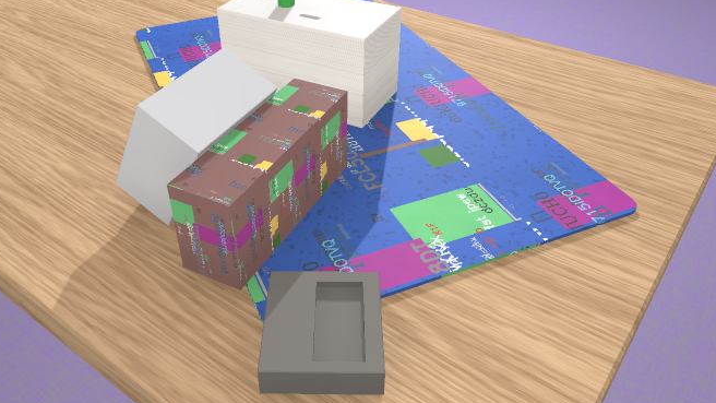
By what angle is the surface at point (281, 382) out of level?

90°.

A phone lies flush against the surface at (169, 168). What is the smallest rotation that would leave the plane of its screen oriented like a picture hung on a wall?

0°.

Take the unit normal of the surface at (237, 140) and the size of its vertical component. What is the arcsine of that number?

90°.

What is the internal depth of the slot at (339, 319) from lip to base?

0.4 centimeters.

